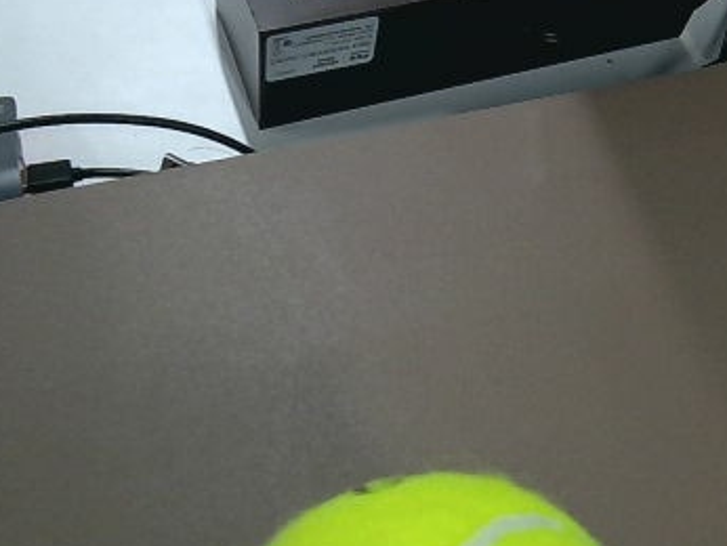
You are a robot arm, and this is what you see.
Looking through the camera, the point at column 412, row 236 is about 31.4cm away.
Ranking the point at column 322, row 263 and the point at column 677, row 34 by depth, the farther comes out as the point at column 677, row 34.
The point at column 398, row 471 has a depth from the camera of 28.0cm.
The camera sees the point at column 627, row 364 at a depth of 30.0cm.
By my estimate, the point at column 219, row 38 is 46.9cm from the camera.
Looking through the camera, the point at column 553, row 55 is about 47.1cm away.
